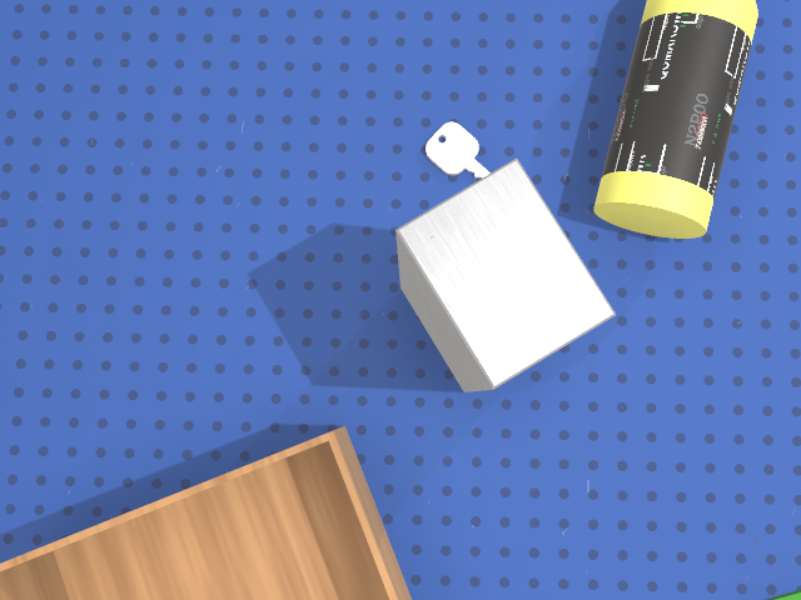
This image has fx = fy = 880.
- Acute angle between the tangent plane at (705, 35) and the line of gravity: 88 deg
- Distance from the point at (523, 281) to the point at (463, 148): 17.5 cm
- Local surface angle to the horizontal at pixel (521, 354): 0 deg
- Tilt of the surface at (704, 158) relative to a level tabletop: 28 deg
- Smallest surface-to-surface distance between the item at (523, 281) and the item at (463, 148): 2.6 cm
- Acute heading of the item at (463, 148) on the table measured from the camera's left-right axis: 43 deg
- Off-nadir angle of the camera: 6 deg
